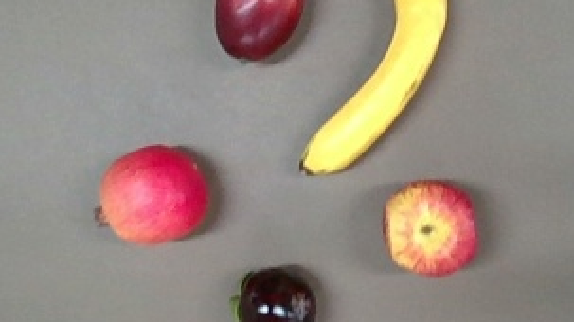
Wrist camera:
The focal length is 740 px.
Looking at the image, the banana @ (362, 120) is positioned relative to the apple @ (429, 228) in this vertical direction: up.
For the dark round fruit @ (273, 304) to get to the apple @ (429, 228), it must be dragged across the image to the right.
If the dark round fruit @ (273, 304) were picked up and set down at the banana @ (362, 120), it would have traveled across the image to the right.
The answer for where the dark round fruit @ (273, 304) is vertically in the image relative to the apple @ (429, 228) is down.
